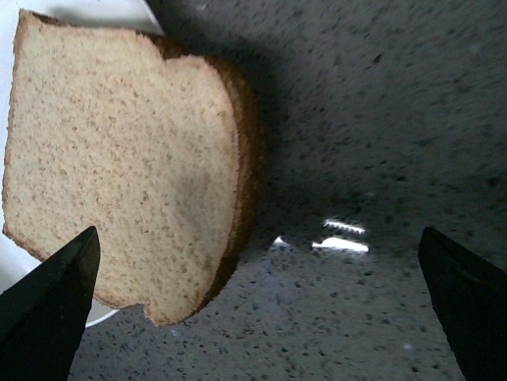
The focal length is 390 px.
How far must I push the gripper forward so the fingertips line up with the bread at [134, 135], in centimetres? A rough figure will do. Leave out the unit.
5
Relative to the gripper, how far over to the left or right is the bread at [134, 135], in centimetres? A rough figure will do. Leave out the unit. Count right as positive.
-4
